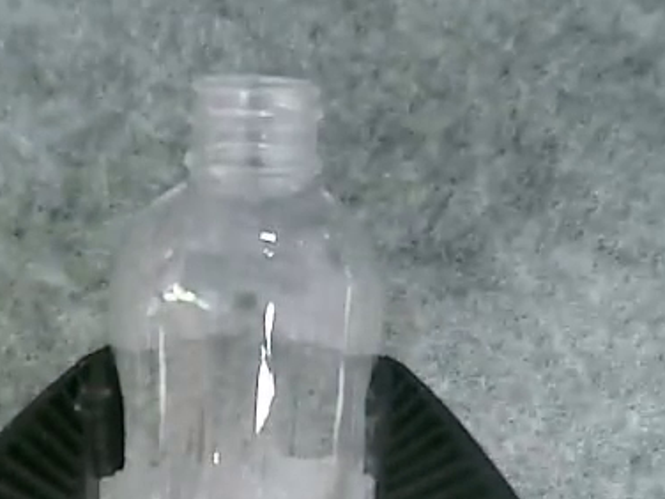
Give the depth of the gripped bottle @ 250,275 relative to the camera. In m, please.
That's 0.128 meters.

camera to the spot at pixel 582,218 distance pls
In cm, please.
It's 14.5 centimeters away.

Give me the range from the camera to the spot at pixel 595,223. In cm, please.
Looks like 14.6 centimeters.

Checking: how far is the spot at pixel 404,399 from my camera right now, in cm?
It's about 12.1 centimeters away.

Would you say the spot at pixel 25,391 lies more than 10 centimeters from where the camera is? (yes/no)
yes

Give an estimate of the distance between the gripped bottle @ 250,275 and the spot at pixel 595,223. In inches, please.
Around 2.5 inches.

